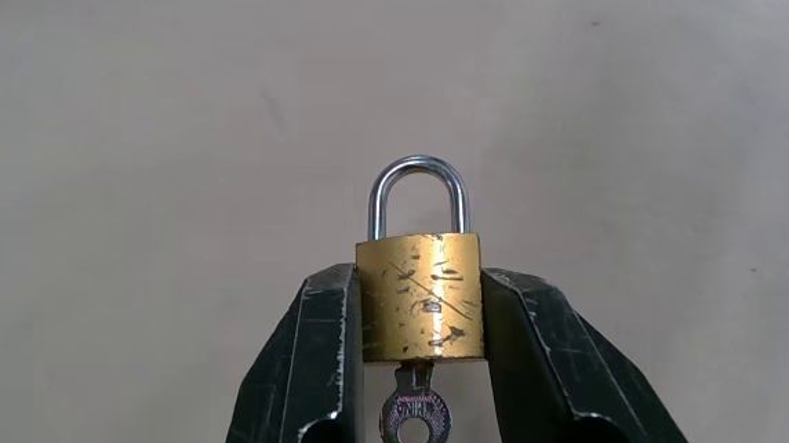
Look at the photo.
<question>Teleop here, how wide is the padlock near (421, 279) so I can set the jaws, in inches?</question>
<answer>Maybe 0.9 inches.</answer>
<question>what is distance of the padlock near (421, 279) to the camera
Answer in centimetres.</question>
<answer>9.2 centimetres.</answer>
